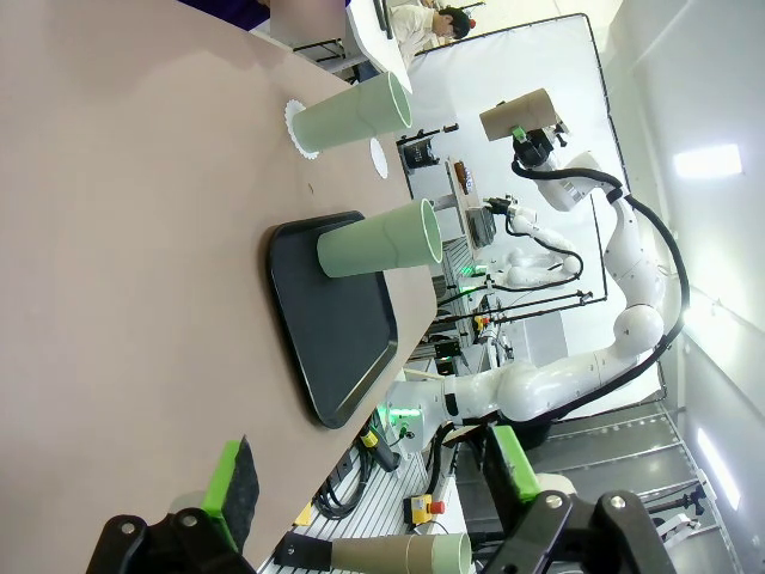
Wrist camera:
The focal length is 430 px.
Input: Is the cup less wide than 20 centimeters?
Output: Yes.
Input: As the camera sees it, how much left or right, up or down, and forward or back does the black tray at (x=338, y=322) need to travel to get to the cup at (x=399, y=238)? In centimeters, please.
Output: right: 8 / up: 11 / back: 8
